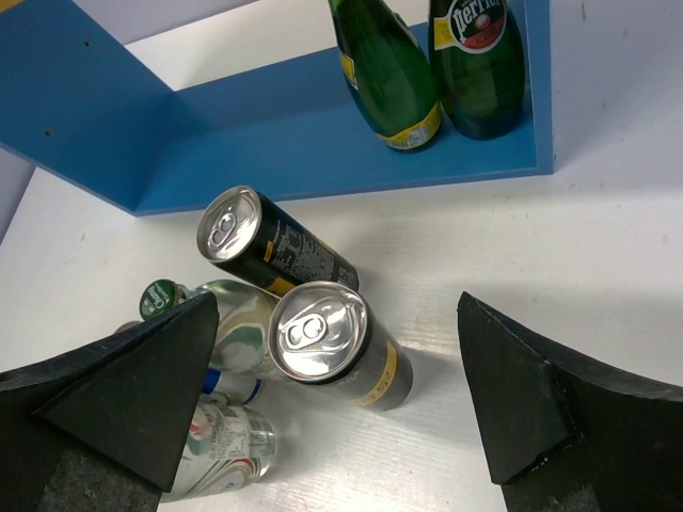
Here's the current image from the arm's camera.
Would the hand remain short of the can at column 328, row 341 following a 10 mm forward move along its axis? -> yes
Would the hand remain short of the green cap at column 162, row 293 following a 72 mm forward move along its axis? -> no
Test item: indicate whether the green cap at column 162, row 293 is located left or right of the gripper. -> left
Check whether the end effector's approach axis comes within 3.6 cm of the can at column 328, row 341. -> no
